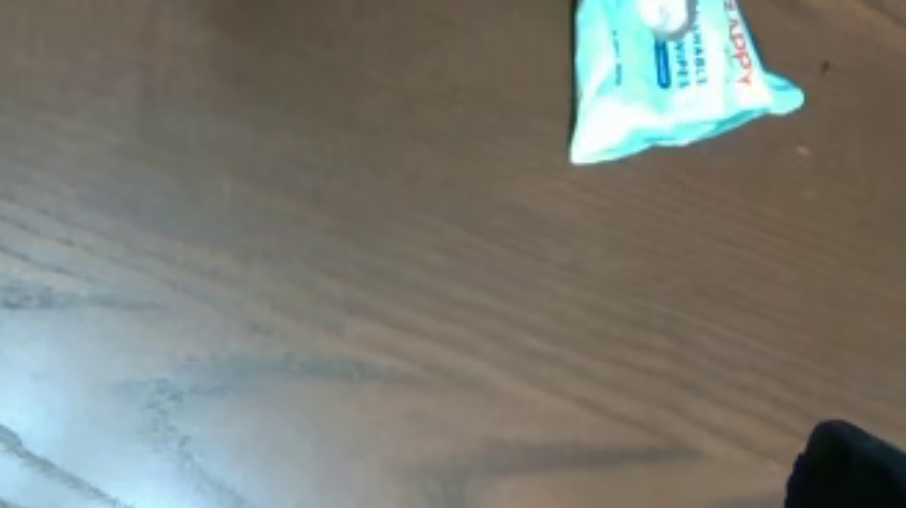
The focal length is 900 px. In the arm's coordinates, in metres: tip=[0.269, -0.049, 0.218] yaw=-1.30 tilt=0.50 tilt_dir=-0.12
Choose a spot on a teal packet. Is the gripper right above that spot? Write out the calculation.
Teal packet: pixel (675, 84)
Spot straight below the gripper: (223, 247)
Offset right in the picture ≈ 0.165 m
Offset up in the picture ≈ 0.062 m
Picture right, in the arm's axes = (cos(yaw), sin(yaw)) = (cos(-1.30), sin(-1.30)) = (0.267, -0.964)
Picture up, in the arm's axes = (-sin(yaw), cos(yaw)) = (0.964, 0.267)
Move = offset right * picture right + offset up * picture up = 0.165 * (0.267, -0.964) + 0.062 * (0.964, 0.267) = (0.104, -0.143) m
Target = tip + move = (0.269, -0.049) + (0.104, -0.143) = (0.373, -0.192) m
Distance to move = sqrt(0.104^2 + (-0.143)^2) = 0.177 m
Lined up (within 0.02 m)? 0.177 >= 0.02, so no
